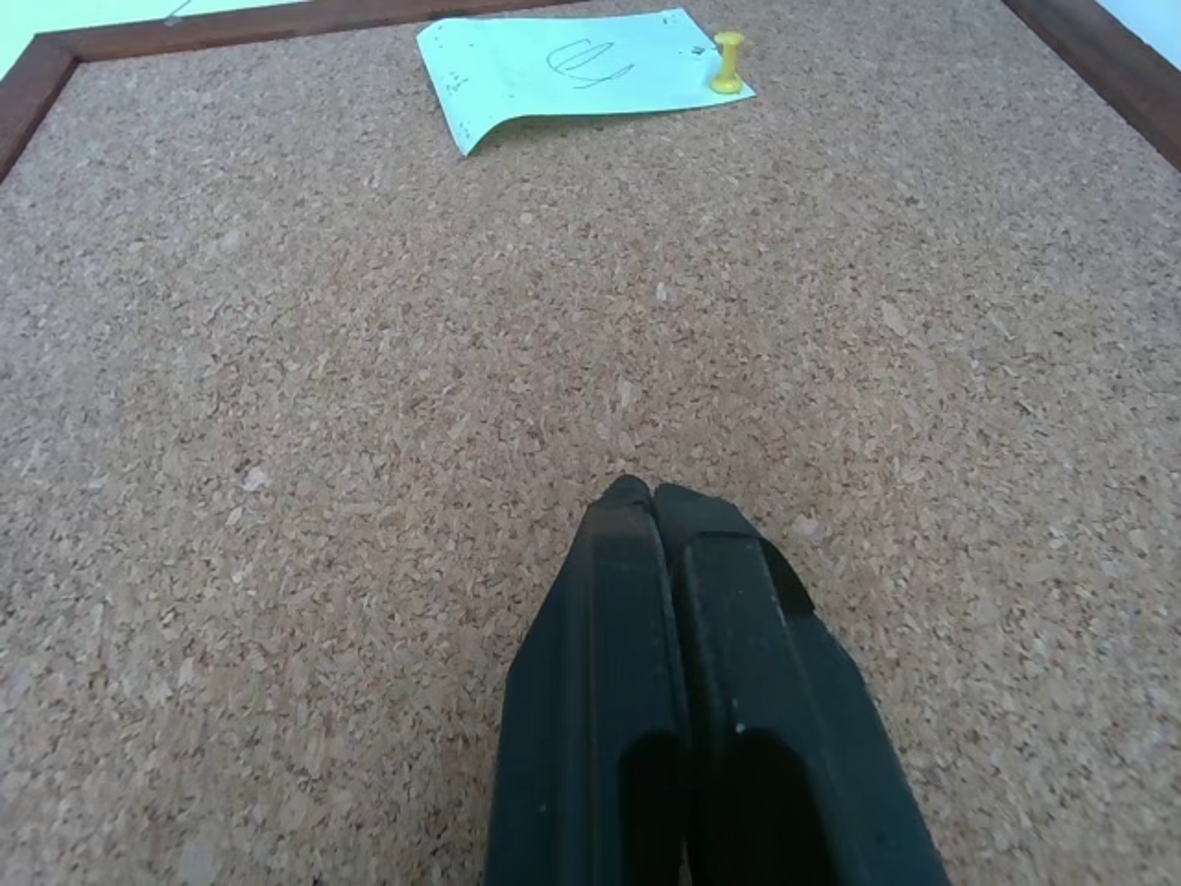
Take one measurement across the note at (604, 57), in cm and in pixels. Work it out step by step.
Physical size ≈ 7.2 cm
Endpoints: (435, 90), (708, 37)
Size in pixels = √((708 - 435)² + (90 - 37)²) = 278 px
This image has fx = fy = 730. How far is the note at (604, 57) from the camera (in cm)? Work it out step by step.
Depth = focal length × physical size / size in pixels = 730 × 7.2 / 278 = 18.9 cm
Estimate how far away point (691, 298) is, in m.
0.131
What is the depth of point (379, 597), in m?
0.100
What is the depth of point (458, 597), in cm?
10.0
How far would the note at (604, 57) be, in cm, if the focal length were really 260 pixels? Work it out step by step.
Depth = focal length × physical size / size in pixels = 260 × 7.2 / 278 = 6.7 cm
